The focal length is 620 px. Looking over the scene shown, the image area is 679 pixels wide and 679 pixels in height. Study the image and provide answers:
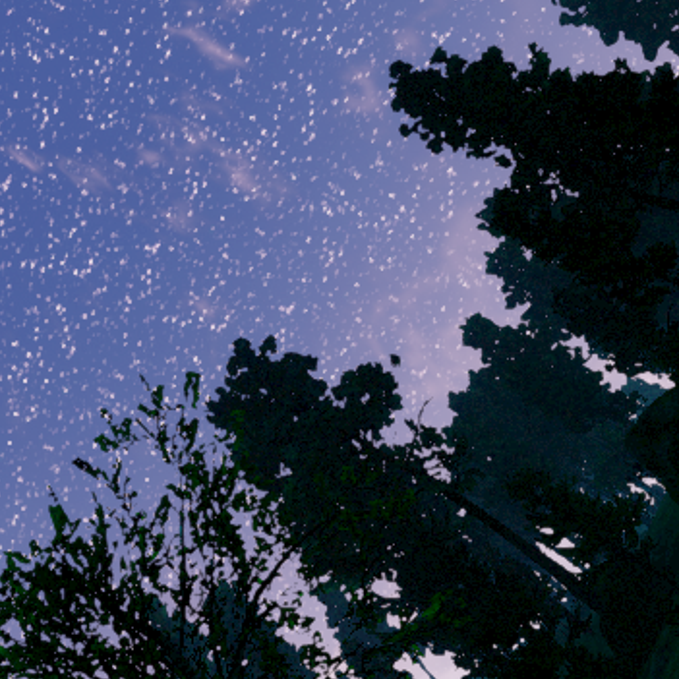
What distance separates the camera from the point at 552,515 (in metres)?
59.6

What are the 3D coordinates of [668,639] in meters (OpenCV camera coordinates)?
(25.05, 23.84, 50.47)

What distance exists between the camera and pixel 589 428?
273 feet

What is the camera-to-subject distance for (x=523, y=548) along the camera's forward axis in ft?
224

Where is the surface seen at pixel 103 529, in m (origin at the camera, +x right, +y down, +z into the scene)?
(-6.12, 4.91, 14.63)

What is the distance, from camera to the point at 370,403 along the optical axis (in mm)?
74649

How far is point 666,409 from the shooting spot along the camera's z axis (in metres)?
40.9

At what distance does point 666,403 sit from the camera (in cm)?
4072

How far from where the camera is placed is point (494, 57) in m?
66.7

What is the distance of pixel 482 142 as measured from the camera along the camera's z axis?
66047mm

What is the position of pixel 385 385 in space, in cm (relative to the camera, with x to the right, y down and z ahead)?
(468, 604, 7436)

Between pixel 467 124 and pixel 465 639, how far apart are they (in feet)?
164

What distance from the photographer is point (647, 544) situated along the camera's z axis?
64.4 m
